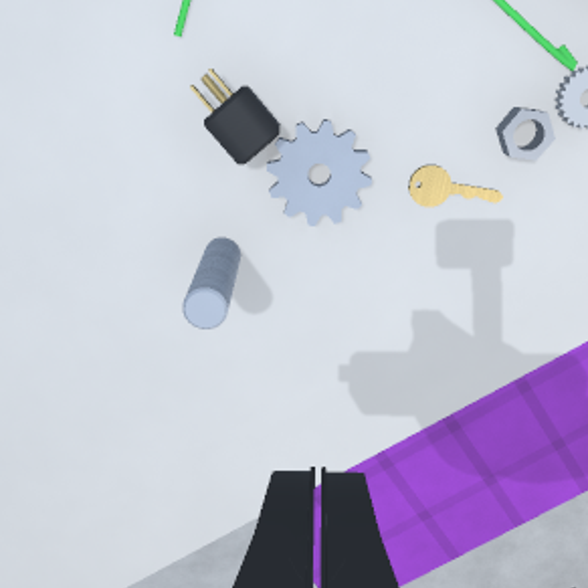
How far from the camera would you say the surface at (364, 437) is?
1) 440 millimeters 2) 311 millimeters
1
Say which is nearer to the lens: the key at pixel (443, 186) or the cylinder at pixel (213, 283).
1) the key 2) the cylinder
2
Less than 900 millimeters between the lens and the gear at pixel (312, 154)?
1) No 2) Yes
2
